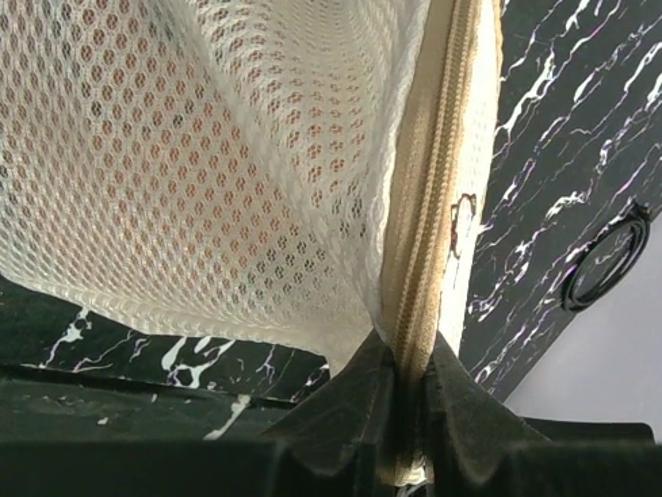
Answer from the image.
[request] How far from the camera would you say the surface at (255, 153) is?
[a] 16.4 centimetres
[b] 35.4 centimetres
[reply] [a] 16.4 centimetres
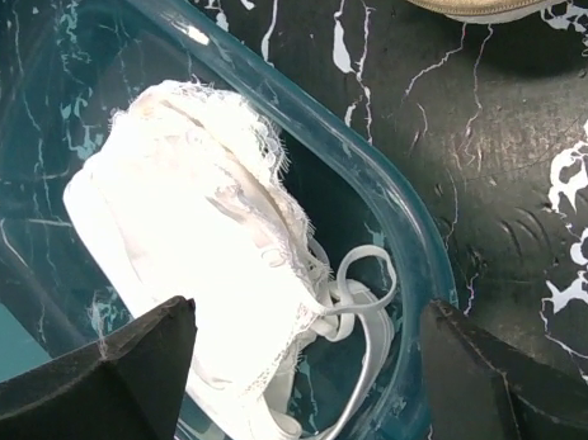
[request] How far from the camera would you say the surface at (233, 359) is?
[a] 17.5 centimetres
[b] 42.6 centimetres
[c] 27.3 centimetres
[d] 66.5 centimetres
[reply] [c] 27.3 centimetres
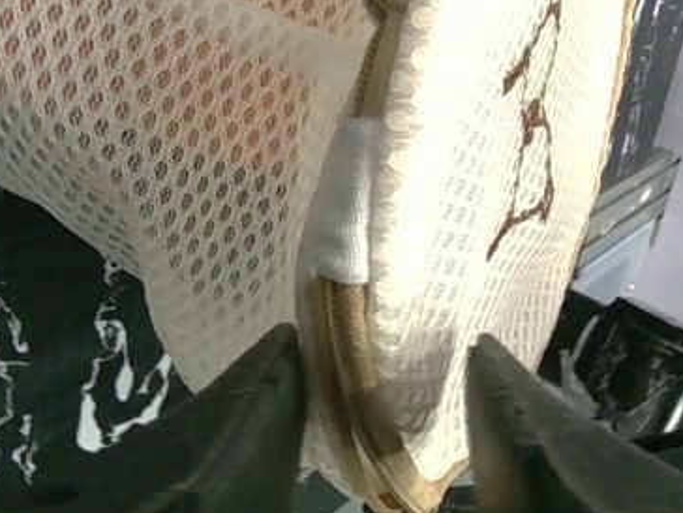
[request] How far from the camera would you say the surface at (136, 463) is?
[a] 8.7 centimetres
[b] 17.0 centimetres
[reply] [a] 8.7 centimetres
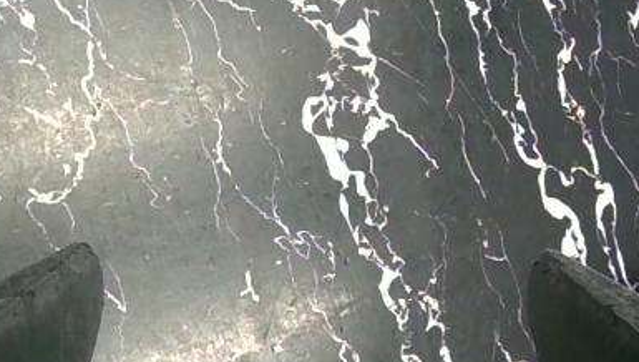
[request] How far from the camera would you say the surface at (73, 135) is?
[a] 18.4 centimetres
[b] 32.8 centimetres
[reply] [b] 32.8 centimetres
